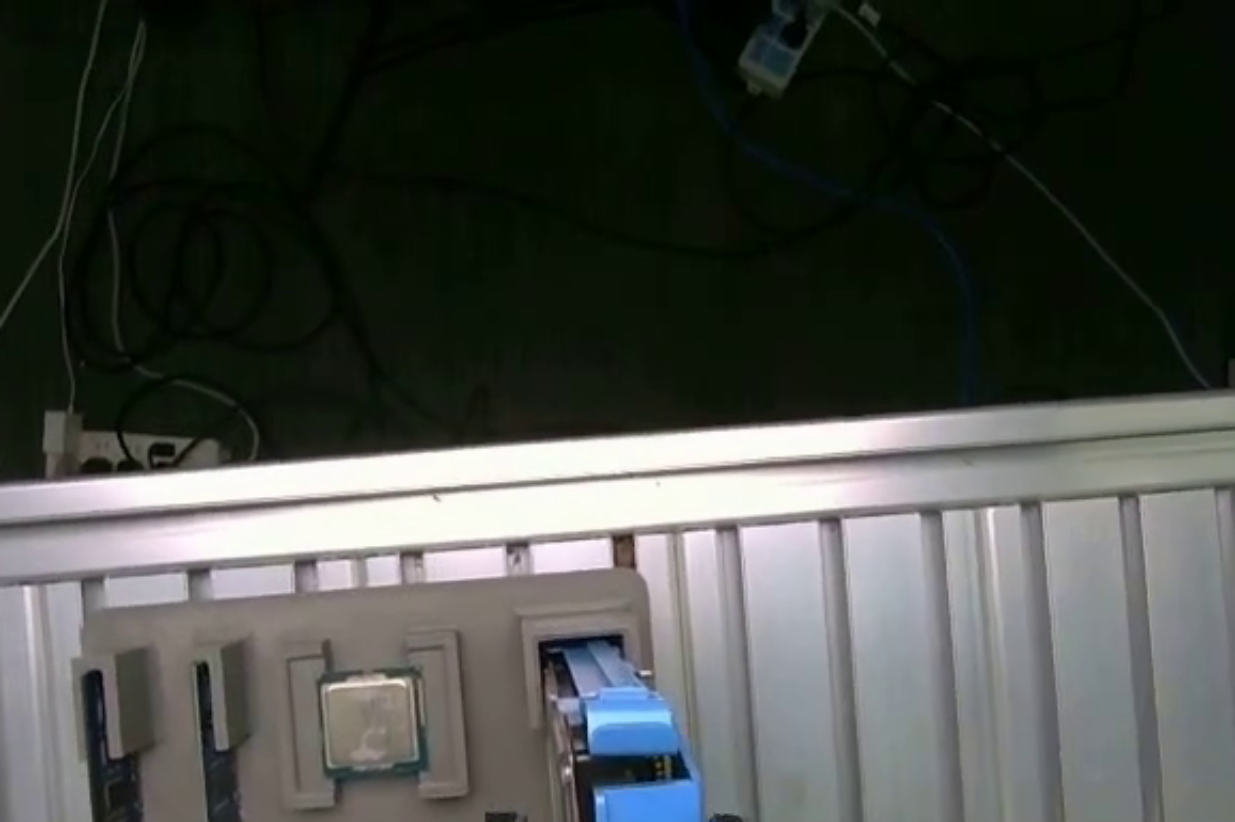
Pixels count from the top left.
Does the processor span less than 1 centimetre in width? Yes or no?
no

With the processor as reference, answer right or left: where is the disk in the image?
right

If someone dragged the processor to the disk, would that drag bring the object closer to the camera or farther from it?
closer

Taking the grey tray seen at x=486, y=609 as the reference, is the disk farther or closer from the camera's point of view?
closer

